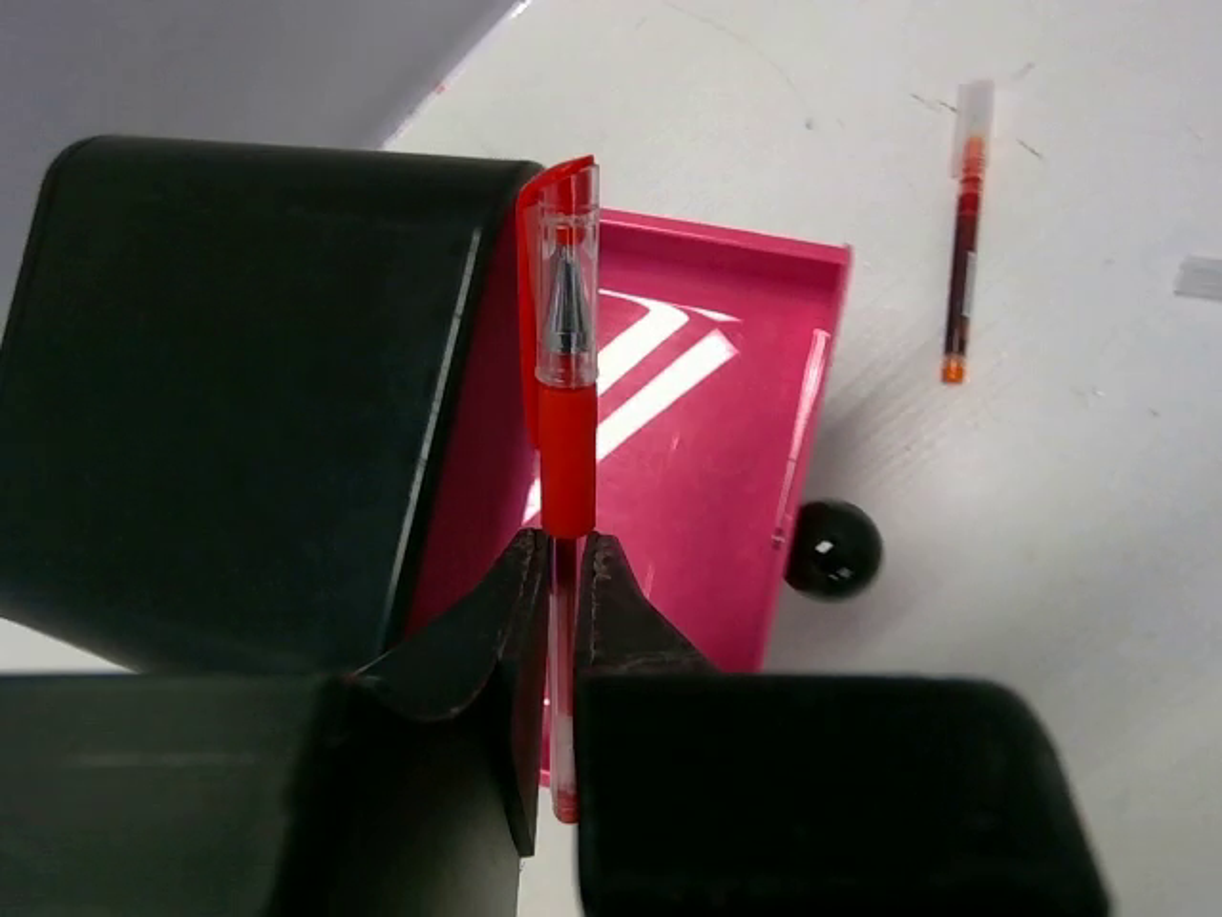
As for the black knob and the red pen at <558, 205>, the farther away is the black knob.
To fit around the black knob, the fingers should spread 26 millimetres.
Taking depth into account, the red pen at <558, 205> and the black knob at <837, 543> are 137 millimetres apart.
